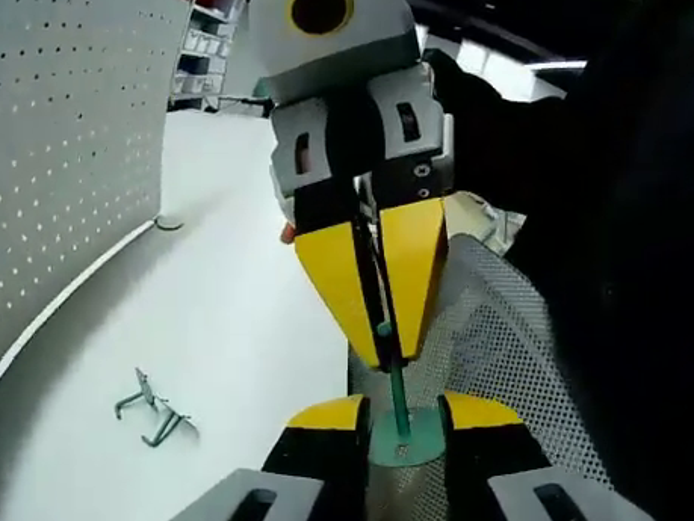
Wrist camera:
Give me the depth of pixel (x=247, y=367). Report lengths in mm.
293 millimetres
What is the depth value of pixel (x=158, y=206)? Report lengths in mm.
489 millimetres
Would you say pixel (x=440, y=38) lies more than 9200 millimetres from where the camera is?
nope
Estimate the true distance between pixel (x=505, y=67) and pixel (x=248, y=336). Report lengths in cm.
573.2 centimetres
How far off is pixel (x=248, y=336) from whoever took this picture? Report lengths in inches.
13.0 inches
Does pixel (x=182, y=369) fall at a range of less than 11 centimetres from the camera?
nope
